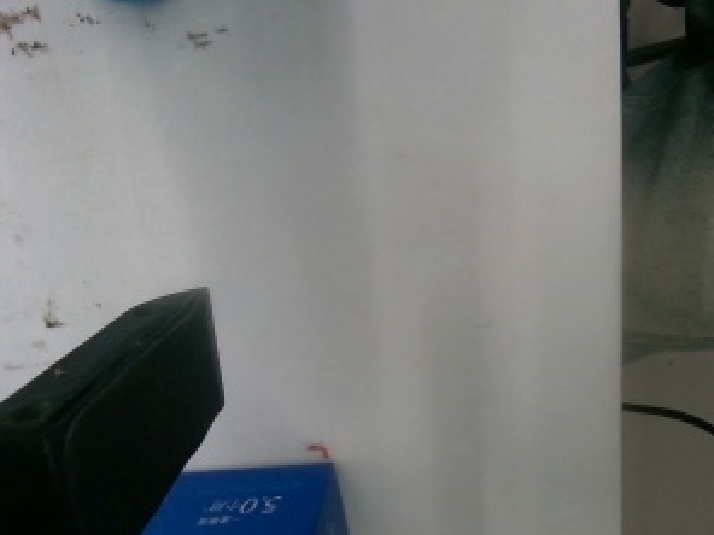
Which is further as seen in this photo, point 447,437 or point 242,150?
point 447,437

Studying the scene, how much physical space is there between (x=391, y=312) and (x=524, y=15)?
131 mm

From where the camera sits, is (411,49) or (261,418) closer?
(411,49)

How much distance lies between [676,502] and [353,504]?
3.318 feet

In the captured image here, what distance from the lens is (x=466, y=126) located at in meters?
0.207

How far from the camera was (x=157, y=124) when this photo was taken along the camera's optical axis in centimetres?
22.4

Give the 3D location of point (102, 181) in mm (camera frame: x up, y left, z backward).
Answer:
(36, 106, -234)

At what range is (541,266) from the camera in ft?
0.715

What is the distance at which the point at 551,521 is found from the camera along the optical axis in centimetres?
25.3

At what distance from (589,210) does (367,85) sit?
0.104 m

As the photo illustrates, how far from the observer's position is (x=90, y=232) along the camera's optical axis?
241mm

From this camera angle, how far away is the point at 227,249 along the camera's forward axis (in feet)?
0.770

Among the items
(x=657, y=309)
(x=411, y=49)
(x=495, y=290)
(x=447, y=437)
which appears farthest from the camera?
(x=657, y=309)

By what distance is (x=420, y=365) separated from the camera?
23.8 cm

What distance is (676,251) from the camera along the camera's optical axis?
30.5 cm

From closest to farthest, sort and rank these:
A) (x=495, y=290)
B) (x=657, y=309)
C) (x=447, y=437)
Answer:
(x=495, y=290), (x=447, y=437), (x=657, y=309)

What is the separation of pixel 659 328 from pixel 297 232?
0.251 meters

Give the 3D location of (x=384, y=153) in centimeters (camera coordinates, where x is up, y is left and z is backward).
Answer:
(4.7, -1.2, -21.4)

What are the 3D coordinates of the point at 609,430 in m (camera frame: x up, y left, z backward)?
(-0.077, -0.119, -0.235)

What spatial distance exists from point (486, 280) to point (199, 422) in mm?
159

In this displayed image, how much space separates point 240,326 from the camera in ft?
0.801

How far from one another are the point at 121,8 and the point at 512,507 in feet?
0.917

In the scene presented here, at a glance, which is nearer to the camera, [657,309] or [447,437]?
[447,437]
